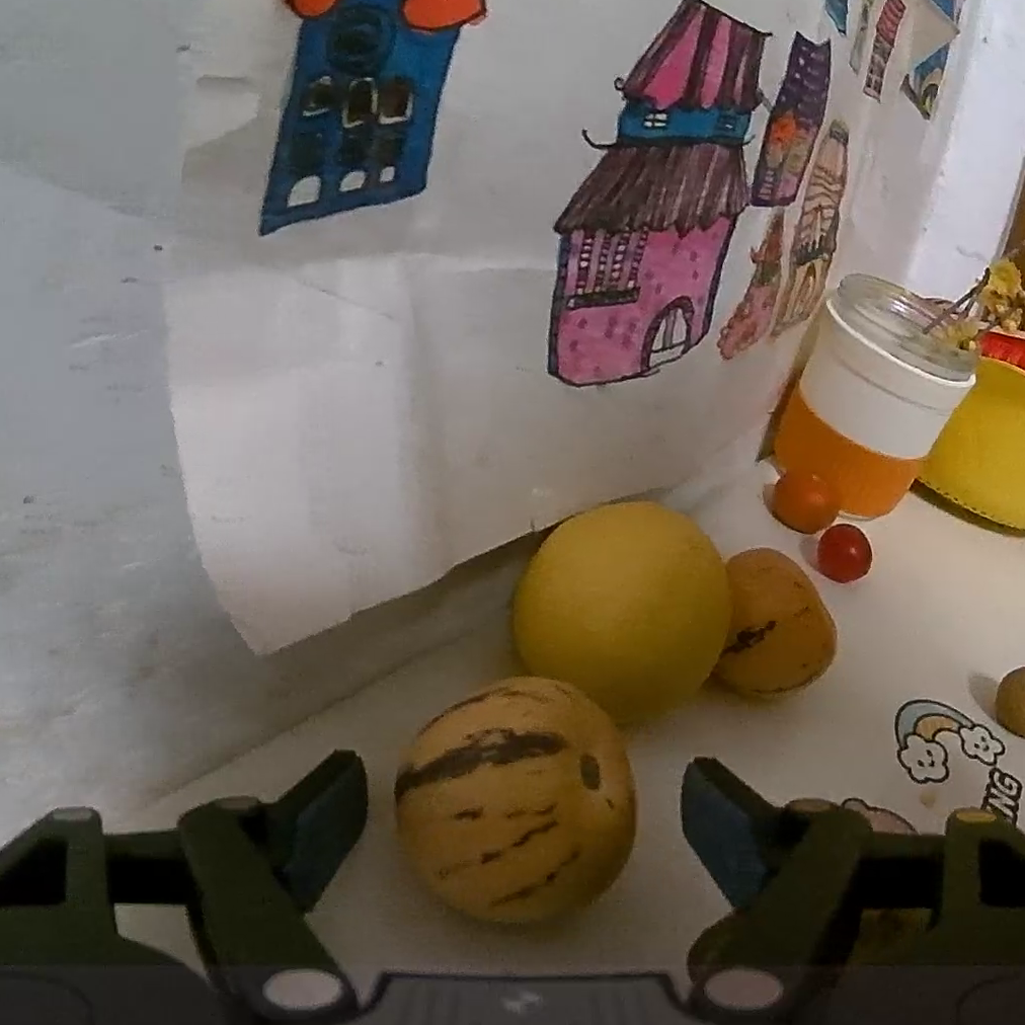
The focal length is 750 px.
Prompt: Which of the round yellow fruit at <514, 795> or the yellow scalloped plastic bowl at <1020, 461> is the shorter distance from the camera? Reply in plain English.
Response: The round yellow fruit, it seems.

Prompt: How far are the yellow scalloped plastic bowl at <1020, 461> and the round yellow fruit at <514, 795> from each other (meters)? Reply in plain English.
Response: Approximately 0.377 m.

Prompt: Compared to 0.063 m, is the round yellow fruit at <514, 795> wider? Answer yes or no.
Response: no

